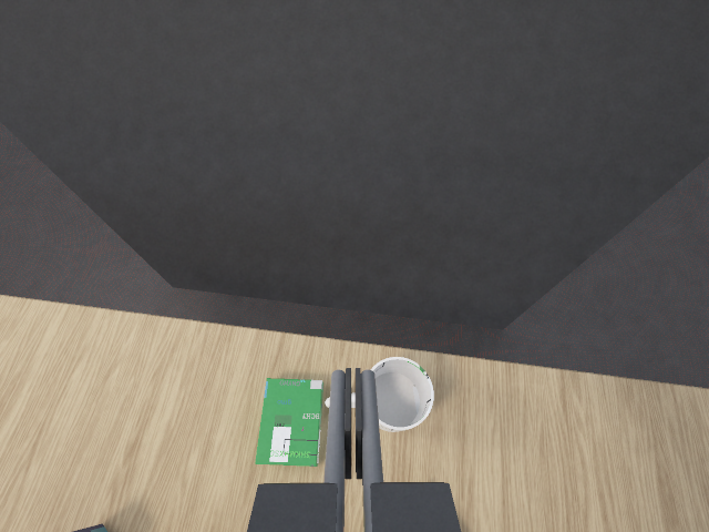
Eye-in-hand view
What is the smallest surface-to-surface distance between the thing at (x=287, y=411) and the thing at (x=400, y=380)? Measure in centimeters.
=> 0.8 cm
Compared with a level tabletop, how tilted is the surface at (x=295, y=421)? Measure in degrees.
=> 0 deg
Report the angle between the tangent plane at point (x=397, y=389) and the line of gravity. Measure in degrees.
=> 90 deg
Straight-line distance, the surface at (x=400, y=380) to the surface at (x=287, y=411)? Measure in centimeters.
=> 13.5 cm
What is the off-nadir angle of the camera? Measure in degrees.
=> 27 deg
